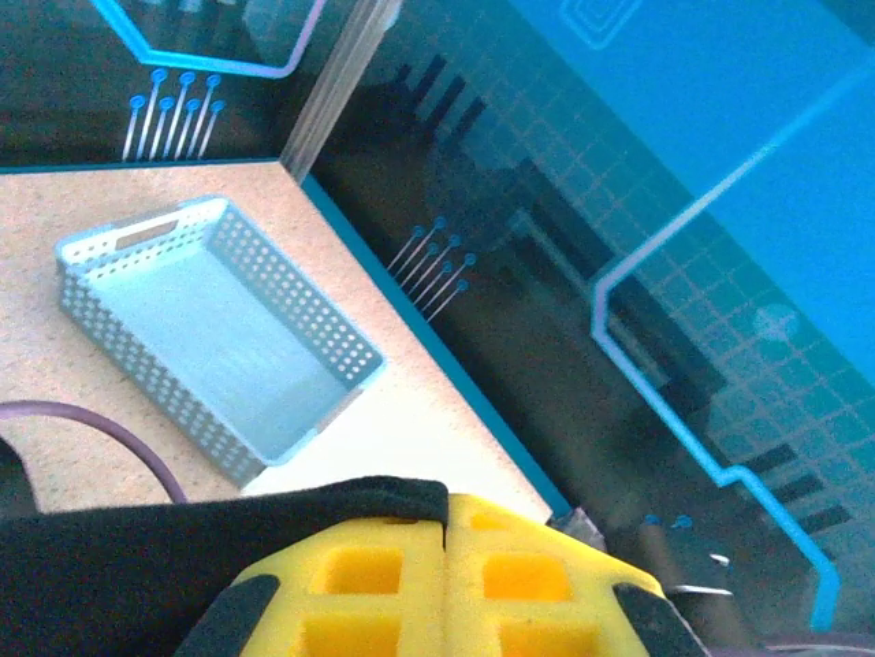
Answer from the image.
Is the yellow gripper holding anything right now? No, the yellow fingers look closed together with nothing visible between them.
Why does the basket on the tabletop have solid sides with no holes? Its sides aren't solid; they are covered in small holes.
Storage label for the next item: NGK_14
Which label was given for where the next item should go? NGK_14
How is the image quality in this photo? Grainy, with some overexposed areas
Judging by the image, how wide do you think the tray @ (207, 315) is? (Unit: millimeters) 297 millimetres
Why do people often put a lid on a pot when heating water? A lid traps heat and steam, so the water boils faster.
